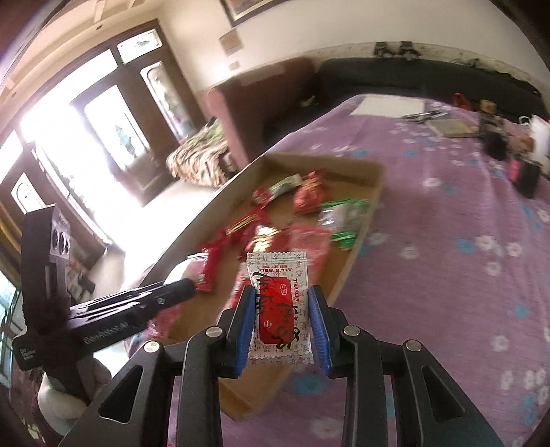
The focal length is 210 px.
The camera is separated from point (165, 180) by 263.0 cm.
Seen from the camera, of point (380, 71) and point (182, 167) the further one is point (182, 167).
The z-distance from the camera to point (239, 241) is 25.7 cm.
